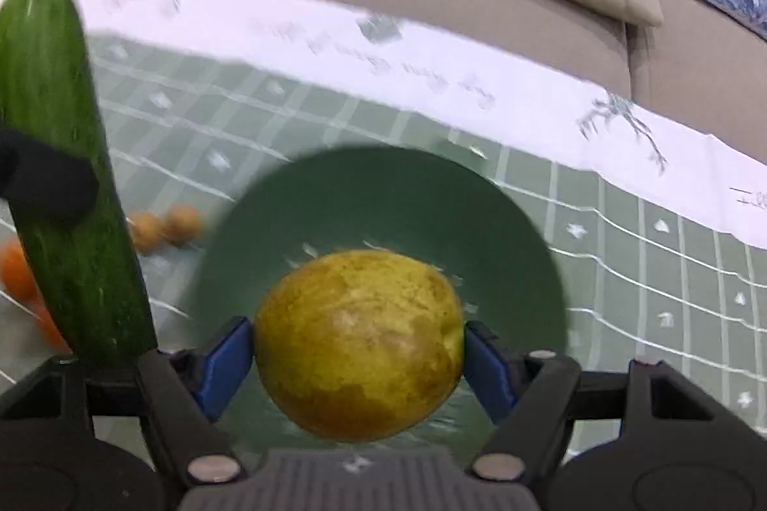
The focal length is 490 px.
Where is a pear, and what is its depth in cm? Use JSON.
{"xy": [357, 344], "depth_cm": 10.7}
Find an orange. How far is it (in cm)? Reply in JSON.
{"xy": [14, 270], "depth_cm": 26.9}
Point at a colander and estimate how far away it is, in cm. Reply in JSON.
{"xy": [385, 199], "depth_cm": 30.6}
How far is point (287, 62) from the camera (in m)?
0.461
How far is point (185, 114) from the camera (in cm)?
40.5
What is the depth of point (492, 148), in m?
0.414
